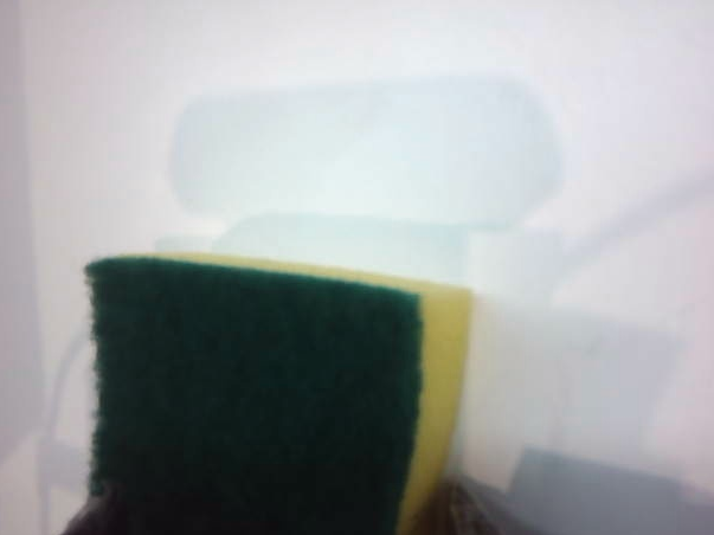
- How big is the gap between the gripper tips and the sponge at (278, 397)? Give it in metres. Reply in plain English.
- The distance from the fingertips to the sponge at (278, 397) is 0.017 m.
